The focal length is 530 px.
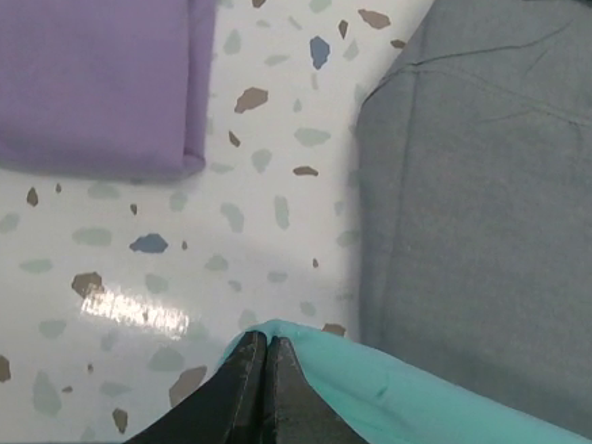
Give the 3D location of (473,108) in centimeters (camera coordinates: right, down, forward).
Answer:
(9.8, -6.2, 29.4)

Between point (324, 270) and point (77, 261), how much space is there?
133 mm

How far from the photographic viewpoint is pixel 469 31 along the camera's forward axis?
0.302 meters

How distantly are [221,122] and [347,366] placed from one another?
6.89 inches

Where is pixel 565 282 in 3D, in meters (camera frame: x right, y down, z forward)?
(0.147, 0.033, 0.285)

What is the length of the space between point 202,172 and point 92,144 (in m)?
0.060

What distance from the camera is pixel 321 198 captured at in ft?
0.999

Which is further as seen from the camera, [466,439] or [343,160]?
[343,160]

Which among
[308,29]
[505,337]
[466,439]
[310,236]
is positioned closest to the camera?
[466,439]

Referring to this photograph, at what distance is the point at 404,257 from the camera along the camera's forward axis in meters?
0.269

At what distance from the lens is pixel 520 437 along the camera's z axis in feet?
0.686

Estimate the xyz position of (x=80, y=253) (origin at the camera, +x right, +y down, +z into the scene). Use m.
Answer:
(-0.115, 0.017, 0.281)

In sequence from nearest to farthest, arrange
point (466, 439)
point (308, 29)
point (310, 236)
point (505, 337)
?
point (466, 439), point (505, 337), point (310, 236), point (308, 29)

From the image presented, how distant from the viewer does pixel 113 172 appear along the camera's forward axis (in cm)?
28.2

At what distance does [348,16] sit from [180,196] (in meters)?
0.155

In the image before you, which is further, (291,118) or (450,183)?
(291,118)

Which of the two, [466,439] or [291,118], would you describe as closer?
[466,439]

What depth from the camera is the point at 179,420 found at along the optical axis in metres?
0.084

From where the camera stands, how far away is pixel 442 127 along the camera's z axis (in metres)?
0.290

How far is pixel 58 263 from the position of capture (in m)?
0.279

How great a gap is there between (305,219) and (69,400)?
156mm

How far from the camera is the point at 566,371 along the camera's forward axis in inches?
10.59

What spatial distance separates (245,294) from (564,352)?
0.172 meters
